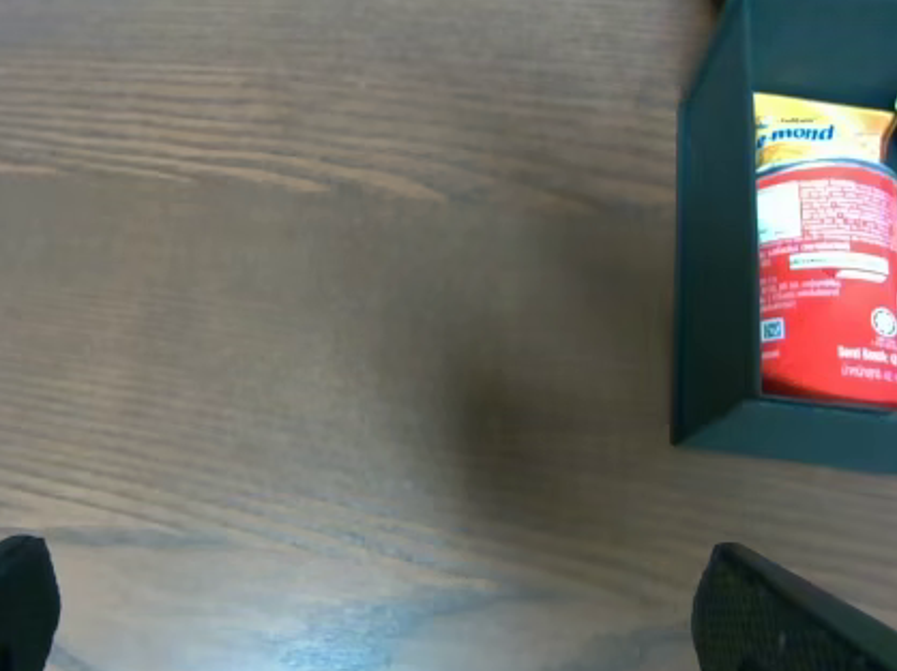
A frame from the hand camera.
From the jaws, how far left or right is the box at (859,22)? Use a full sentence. Relative to the jaws, the side-to-side position of the box at (859,22) is 20.9 cm right.
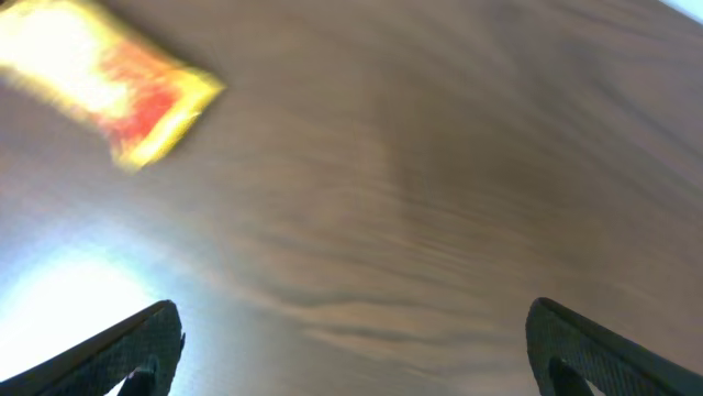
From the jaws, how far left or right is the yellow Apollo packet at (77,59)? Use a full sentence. Relative to the jaws, the side-to-side position of the yellow Apollo packet at (77,59) is 16.4 cm left.
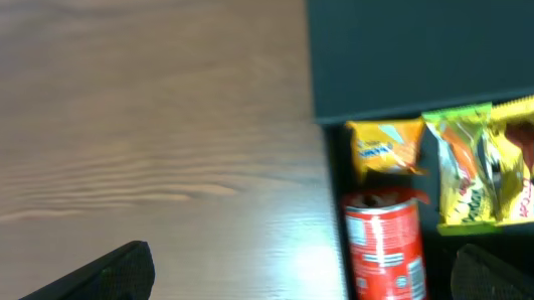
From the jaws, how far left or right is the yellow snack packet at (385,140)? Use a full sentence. Relative to the jaws, the side-to-side position of the yellow snack packet at (385,140) is 7.7 cm right.
